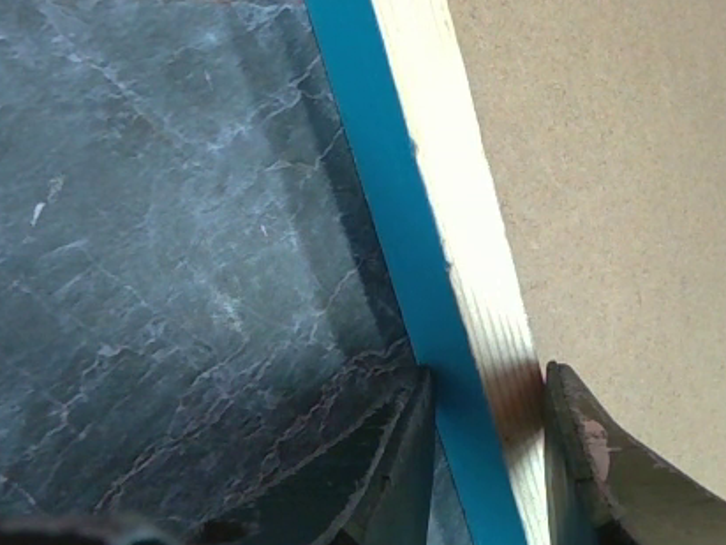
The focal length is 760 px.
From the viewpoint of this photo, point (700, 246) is 18.1cm away.
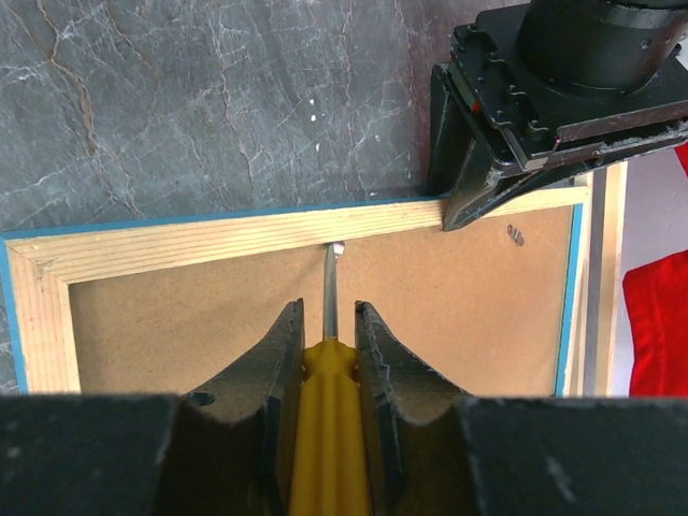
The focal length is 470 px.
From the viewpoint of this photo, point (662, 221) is 39.1cm away.
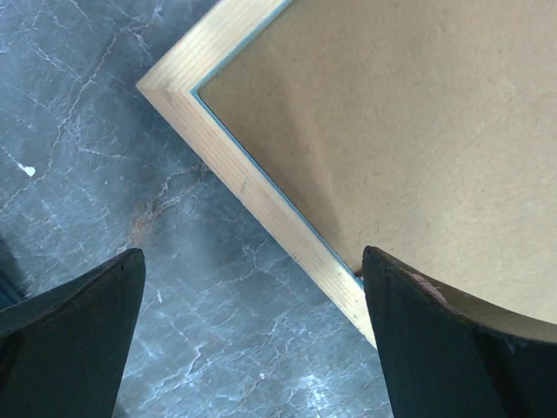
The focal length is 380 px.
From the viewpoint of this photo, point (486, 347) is 7.2cm away.
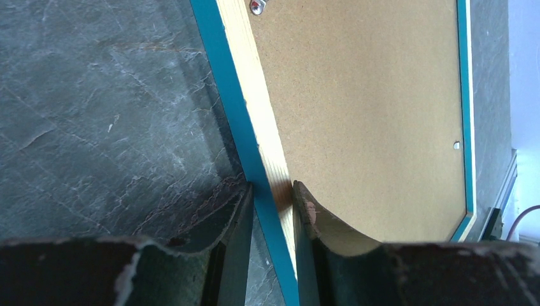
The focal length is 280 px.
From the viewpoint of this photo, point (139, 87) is 11.3cm away.
